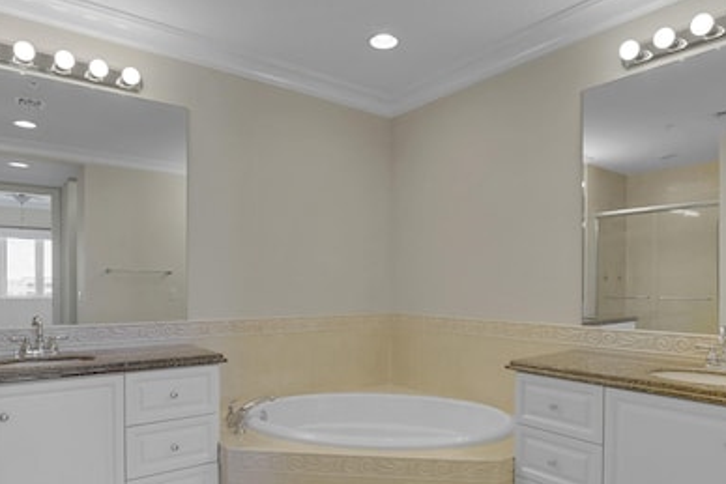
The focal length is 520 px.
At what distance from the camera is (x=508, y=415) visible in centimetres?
273

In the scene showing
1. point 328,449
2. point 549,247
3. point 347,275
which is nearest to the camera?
point 328,449

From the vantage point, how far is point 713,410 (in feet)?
5.36

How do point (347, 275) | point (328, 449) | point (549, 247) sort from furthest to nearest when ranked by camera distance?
point (347, 275) → point (549, 247) → point (328, 449)

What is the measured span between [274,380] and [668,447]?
7.16ft

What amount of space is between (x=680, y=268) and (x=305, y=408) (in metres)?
2.19

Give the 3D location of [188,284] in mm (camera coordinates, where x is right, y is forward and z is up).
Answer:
(-976, 2923, -252)

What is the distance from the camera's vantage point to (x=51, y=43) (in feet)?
8.74

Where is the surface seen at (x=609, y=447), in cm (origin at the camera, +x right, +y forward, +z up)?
(96, 192, -80)

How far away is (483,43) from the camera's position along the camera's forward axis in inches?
117

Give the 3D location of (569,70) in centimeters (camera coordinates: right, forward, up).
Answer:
(108, 276, 89)

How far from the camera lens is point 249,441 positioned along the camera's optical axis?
2.49m

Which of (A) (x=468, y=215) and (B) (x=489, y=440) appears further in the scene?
(A) (x=468, y=215)

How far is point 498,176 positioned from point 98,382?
2346 millimetres

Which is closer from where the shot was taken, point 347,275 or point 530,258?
point 530,258

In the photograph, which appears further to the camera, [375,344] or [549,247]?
[375,344]

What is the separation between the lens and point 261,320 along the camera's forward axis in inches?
125

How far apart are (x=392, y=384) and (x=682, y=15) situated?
8.82 feet

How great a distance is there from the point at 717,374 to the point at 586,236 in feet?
2.88

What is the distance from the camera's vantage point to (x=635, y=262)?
2469 mm

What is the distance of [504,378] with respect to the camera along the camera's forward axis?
294 cm

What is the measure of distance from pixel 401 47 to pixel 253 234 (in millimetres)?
1381

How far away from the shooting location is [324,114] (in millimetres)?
3562
